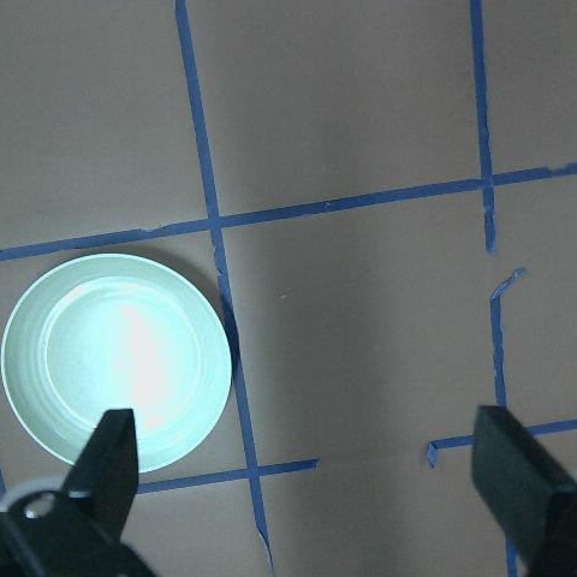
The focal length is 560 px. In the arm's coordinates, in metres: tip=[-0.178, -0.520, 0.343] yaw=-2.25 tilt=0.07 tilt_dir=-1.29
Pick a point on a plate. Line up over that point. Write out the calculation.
Plate: at (111, 331)
Spot straight below the gripper: (270, 272)
Error right in the picture ≈ -0.142 m
Error up in the picture ≈ -0.050 m
Picture right, in the arm's axes = (cos(yaw), sin(yaw)) = (cos(-2.25), sin(-2.25)) = (-0.628, -0.778)
Picture up, in the arm's axes = (-sin(yaw), cos(yaw)) = (0.778, -0.628)
Move = error right * picture right + error up * picture up = -0.142 * (-0.628, -0.778) + (-0.050) * (0.778, -0.628) = (0.050, 0.142) m
Target = tip + move = (-0.178, -0.520) + (0.050, 0.142) = (-0.128, -0.378) m
Distance to move = sqrt(0.050^2 + 0.142^2) = 0.151 m
Already lined up (within 0.02 m)? 0.151 >= 0.02, so no
